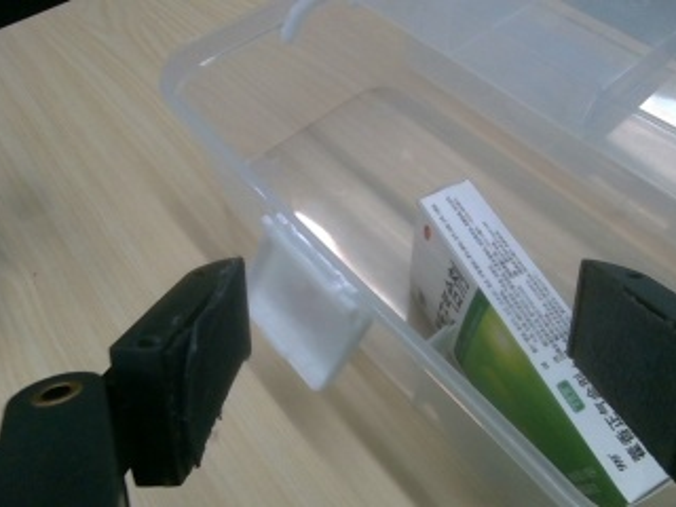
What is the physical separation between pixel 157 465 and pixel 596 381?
3.23 inches

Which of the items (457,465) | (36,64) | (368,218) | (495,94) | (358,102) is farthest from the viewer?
(36,64)

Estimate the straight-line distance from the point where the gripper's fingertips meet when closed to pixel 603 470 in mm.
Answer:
101

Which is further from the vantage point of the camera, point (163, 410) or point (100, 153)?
point (100, 153)

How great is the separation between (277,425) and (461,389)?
0.132m

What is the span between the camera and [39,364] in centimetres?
28.9

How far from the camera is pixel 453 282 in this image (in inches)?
8.12

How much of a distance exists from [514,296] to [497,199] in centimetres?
15.7

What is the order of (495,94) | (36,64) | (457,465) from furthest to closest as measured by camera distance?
(36,64), (495,94), (457,465)

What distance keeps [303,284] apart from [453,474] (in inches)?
5.04

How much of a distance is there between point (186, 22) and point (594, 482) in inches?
19.46

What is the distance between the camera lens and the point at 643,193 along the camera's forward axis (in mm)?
309

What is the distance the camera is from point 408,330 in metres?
0.172

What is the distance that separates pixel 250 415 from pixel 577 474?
169mm

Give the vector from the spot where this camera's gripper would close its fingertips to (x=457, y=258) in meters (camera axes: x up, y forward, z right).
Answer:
(0.004, 0.081, 0.035)

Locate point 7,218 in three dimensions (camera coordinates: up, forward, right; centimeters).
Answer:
(2.6, 35.0, -24.1)

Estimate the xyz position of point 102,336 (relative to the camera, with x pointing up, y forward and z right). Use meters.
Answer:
(-0.052, 0.294, -0.146)

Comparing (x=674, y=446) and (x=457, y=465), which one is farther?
(x=457, y=465)

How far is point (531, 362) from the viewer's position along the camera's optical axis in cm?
16.5

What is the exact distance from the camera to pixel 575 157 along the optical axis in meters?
0.325

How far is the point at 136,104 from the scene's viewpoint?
40.3cm

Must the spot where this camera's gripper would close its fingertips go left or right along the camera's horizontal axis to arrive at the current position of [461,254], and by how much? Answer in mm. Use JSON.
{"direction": "right", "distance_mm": 36}

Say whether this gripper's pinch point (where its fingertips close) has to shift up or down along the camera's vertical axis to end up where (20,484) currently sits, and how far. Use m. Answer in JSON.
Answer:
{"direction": "down", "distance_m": 0.017}

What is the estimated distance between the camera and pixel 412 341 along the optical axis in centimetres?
16.9

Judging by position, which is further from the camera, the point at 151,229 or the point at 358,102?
the point at 358,102

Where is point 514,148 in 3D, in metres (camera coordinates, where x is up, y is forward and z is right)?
(0.079, 0.340, 0.134)

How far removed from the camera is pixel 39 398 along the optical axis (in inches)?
2.50
